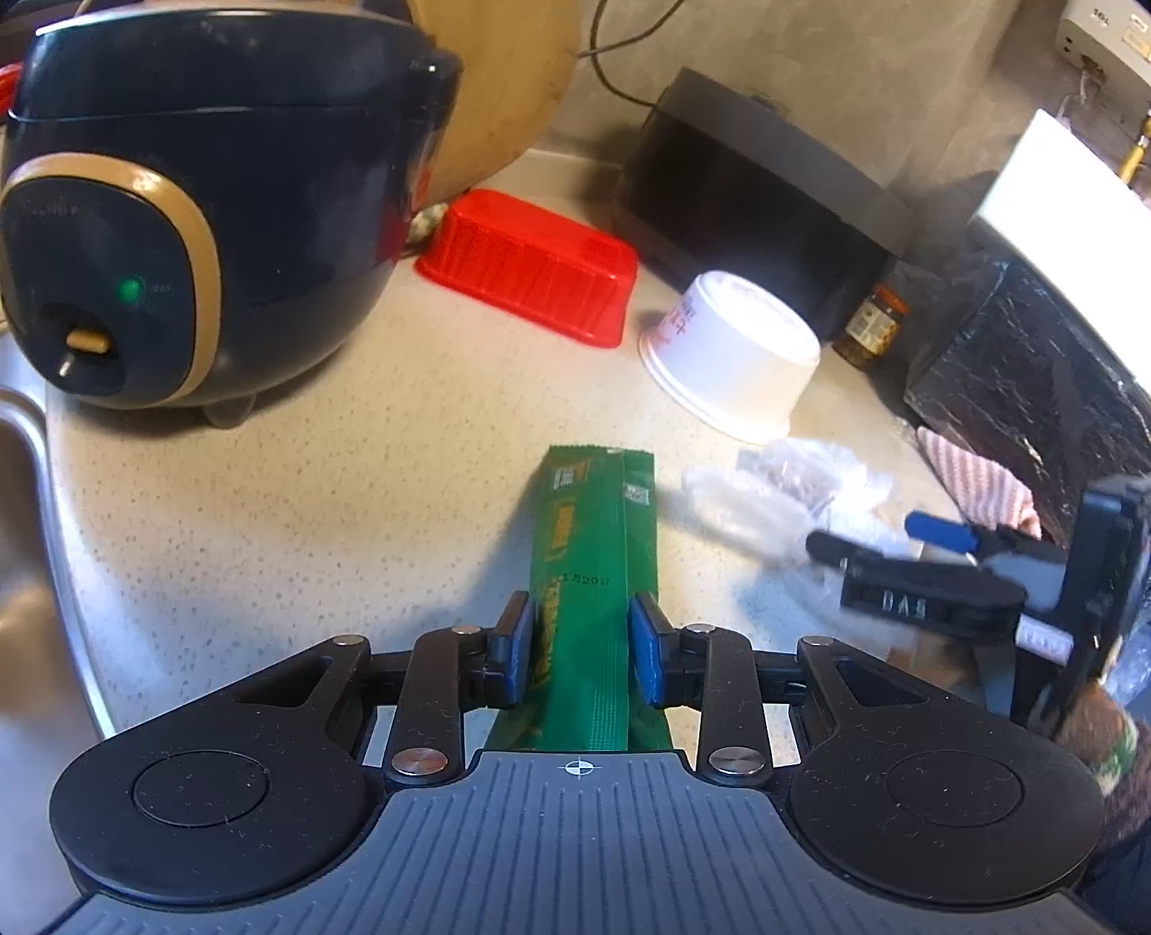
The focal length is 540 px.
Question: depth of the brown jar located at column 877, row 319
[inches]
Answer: That's 23.7 inches.

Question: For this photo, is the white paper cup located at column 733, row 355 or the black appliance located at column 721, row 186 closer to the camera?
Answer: It's the white paper cup.

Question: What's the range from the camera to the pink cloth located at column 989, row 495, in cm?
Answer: Looks like 46.6 centimeters.

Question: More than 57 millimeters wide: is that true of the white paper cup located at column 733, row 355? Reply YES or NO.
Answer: YES

